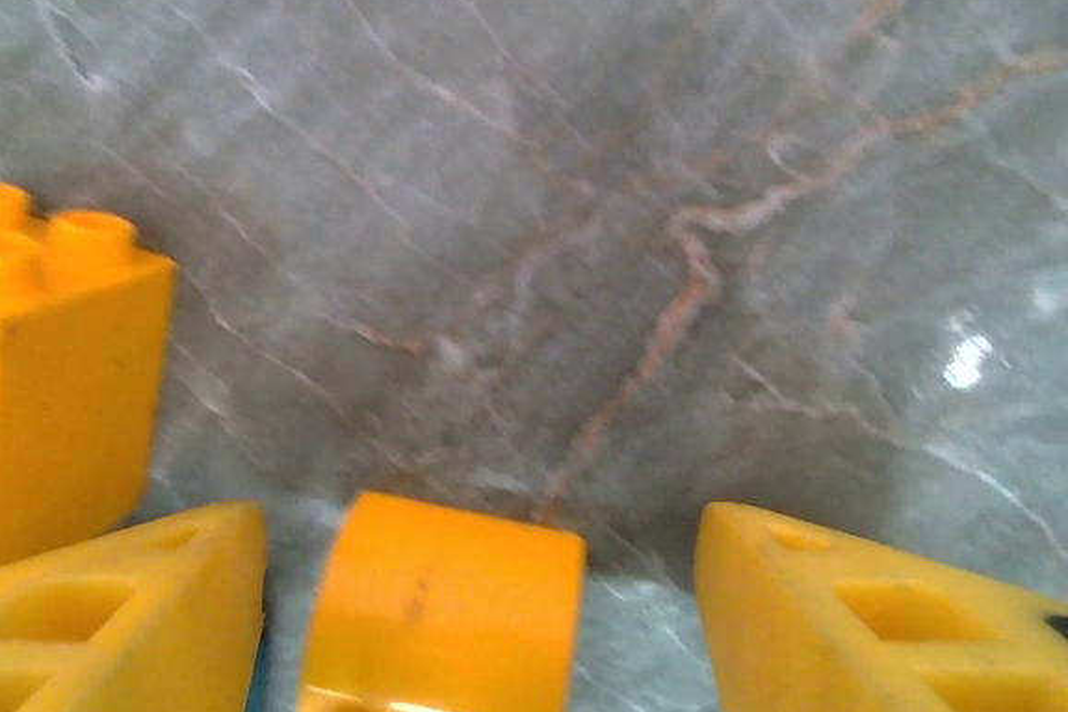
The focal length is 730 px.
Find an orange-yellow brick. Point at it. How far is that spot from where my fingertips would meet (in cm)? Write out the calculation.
Where the fingertips would meet: pixel (484, 538), depth ≈ 9.3 cm
Orange-yellow brick: pixel (442, 608), depth ≈ 8.5 cm
Forward = object depth − fingertip depth = 8.5 − 9.3 = -0.8 cm
Right of the fingertips ≈ -0.5 cm
Down from the fingertips ≈ 0.5 cm
Total distance = √(forward² + right² + down²) = √((-0.8)² + (-0.5)² + 0.5²) = 1.1 cm
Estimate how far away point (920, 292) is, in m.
0.08
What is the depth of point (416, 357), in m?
0.10
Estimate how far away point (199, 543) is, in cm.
7.7
